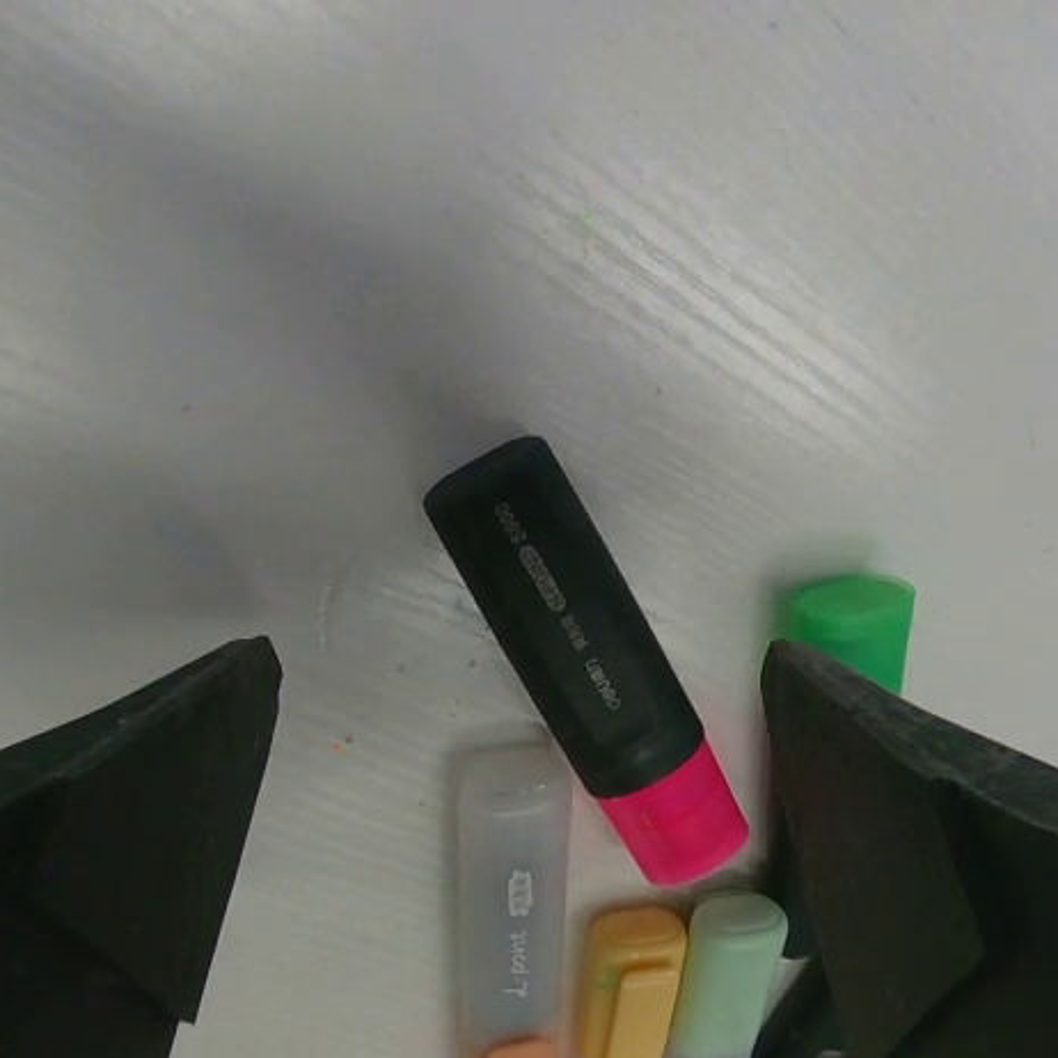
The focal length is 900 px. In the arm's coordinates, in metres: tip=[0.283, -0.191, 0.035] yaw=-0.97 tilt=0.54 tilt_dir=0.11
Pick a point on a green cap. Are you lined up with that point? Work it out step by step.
Green cap: pixel (855, 619)
Spot straight below the gripper: (505, 632)
Error right in the picture ≈ 0.070 m
Error up in the picture ≈ -0.006 m
Picture right, in the arm's axes = (cos(yaw), sin(yaw)) = (cos(-0.97), sin(-0.97)) = (0.565, -0.825)
Picture up, in the arm's axes = (-sin(yaw), cos(yaw)) = (0.825, 0.565)
Move = error right * picture right + error up * picture up = 0.070 * (0.565, -0.825) + (-0.006) * (0.825, 0.565) = (0.035, -0.061) m
Goal = tip + move = (0.283, -0.191) + (0.035, -0.061) = (0.318, -0.252) m
Length of the move = sqrt(0.035^2 + (-0.061)^2) = 0.070 m
Lined up (within 0.02 m)? 0.070 >= 0.02, so no
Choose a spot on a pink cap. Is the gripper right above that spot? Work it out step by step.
Pink cap: pixel (681, 825)
Spot straight below the gripper: (505, 632)
Error right in the picture ≈ 0.035 m
Error up in the picture ≈ -0.050 m
Picture right, in the arm's axes = (cos(yaw), sin(yaw)) = (cos(-0.97), sin(-0.97)) = (0.565, -0.825)
Picture up, in the arm's axes = (-sin(yaw), cos(yaw)) = (0.825, 0.565)
Move = error right * picture right + error up * picture up = 0.035 * (0.565, -0.825) + (-0.050) * (0.825, 0.565) = (-0.021, -0.057) m
Goal = tip + move = (0.283, -0.191) + (-0.021, -0.057) = (0.262, -0.248) m
Length of the move = sqrt((-0.021)^2 + (-0.057)^2) = 0.061 m
Lined up (within 0.02 m)? 0.061 >= 0.02, so no
